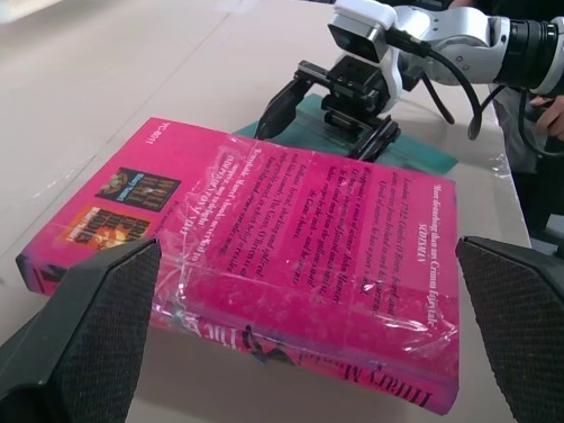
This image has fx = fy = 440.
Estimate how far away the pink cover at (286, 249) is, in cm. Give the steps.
Real size ≈ 21.2 cm
Endpoints: (82, 188), (458, 301)
Size in the image = sqrt((458 - 82)^2 + (301 - 188)^2) = 393 px
Depth = focal length * real size / size in the image = 440 * 21.2 / 393 = 23.7 cm
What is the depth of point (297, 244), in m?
0.23
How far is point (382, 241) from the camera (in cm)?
23.7
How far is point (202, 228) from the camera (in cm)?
23.8
